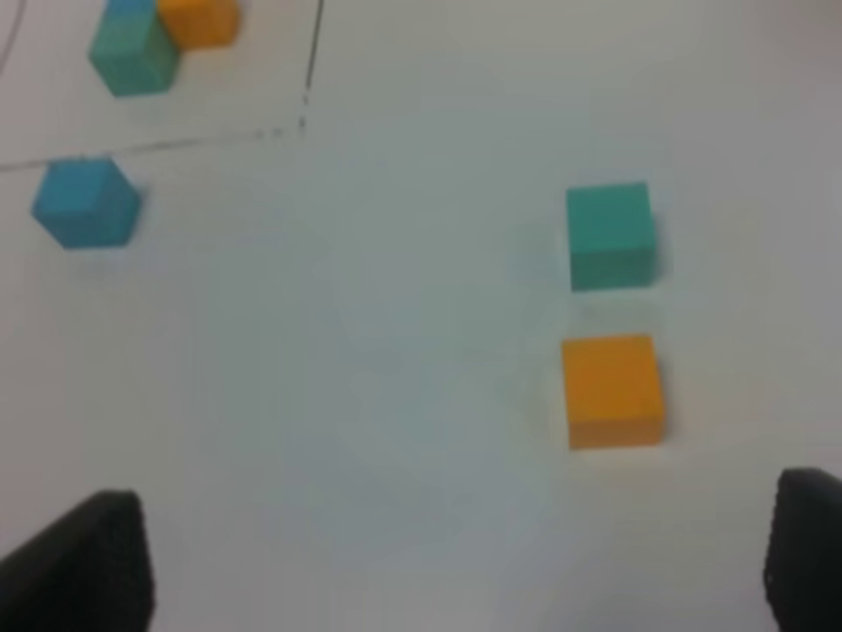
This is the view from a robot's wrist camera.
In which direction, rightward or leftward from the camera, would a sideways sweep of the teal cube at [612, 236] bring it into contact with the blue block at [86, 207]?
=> leftward
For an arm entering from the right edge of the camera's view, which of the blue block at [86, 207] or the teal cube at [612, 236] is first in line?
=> the teal cube
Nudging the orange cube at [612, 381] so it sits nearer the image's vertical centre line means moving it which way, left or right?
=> left
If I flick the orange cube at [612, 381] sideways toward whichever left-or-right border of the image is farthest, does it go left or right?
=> left
